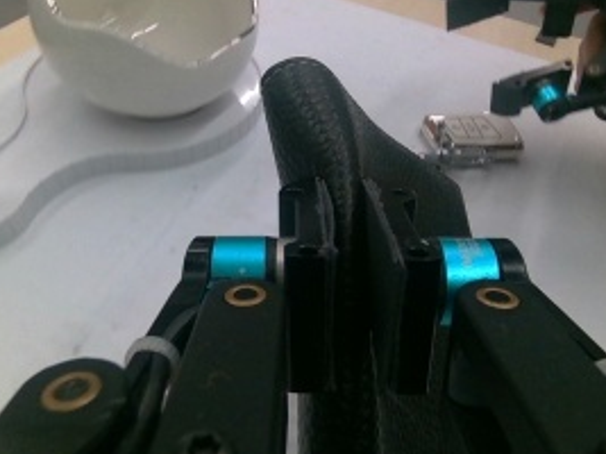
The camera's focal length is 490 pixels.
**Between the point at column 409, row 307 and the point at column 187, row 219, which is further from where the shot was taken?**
the point at column 187, row 219

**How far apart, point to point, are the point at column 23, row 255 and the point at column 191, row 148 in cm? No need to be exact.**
approx. 11 centimetres

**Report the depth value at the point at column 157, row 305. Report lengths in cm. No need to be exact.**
approx. 25 centimetres

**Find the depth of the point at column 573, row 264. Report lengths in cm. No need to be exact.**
approx. 29 centimetres

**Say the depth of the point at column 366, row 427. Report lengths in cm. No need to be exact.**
approx. 10 centimetres

